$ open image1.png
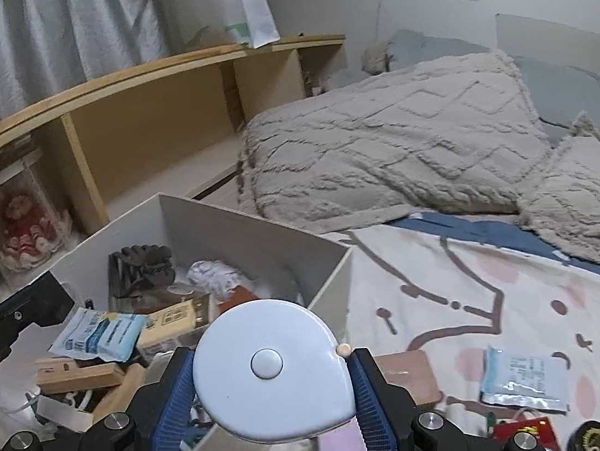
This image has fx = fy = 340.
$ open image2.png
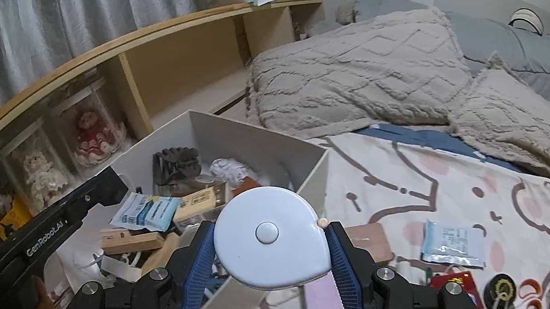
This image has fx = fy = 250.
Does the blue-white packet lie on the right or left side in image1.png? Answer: Right.
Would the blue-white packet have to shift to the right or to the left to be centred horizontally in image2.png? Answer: Left.
